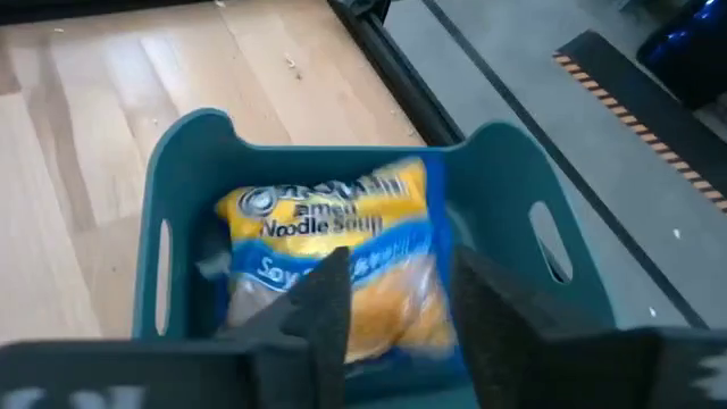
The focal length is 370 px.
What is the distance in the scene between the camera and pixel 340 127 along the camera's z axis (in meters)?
0.289

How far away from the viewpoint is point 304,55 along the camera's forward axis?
0.314 m

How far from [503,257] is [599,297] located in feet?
0.218

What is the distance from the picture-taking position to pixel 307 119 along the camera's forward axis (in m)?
0.284

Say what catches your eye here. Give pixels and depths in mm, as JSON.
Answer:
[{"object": "blue Maruchan packet", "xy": [392, 249], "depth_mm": 209}]

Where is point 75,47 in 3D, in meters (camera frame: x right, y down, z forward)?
(-0.211, -0.116, 0.265)

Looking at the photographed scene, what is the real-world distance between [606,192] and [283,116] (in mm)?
1402

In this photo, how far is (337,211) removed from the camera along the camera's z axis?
20.4cm

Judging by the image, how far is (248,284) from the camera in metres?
0.173

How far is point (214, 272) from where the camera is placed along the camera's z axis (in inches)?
8.07

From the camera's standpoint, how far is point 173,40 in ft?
0.942

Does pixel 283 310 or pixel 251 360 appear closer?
pixel 251 360

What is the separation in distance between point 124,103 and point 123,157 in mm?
44

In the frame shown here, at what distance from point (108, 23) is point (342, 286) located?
1.051 feet

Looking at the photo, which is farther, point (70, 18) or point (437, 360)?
point (70, 18)

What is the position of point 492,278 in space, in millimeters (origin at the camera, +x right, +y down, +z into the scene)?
(28, 16, 80)

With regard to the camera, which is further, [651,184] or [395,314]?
[651,184]

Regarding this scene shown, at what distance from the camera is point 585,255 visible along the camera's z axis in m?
0.205
